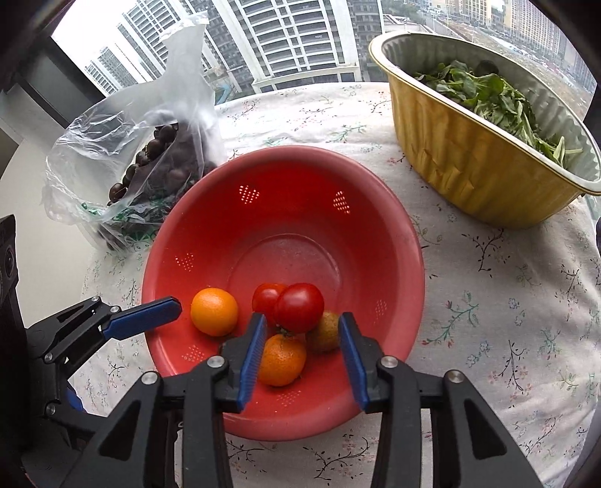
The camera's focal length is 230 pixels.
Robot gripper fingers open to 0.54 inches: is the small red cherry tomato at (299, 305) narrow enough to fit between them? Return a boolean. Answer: False
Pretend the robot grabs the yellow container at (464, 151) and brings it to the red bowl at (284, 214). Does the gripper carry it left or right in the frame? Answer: Left
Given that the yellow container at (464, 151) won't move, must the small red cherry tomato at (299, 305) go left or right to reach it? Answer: Right
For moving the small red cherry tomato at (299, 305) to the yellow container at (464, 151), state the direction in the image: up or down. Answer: Up
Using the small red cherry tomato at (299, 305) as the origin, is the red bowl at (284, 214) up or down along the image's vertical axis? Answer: Up
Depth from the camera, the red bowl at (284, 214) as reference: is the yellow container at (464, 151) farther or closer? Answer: Closer
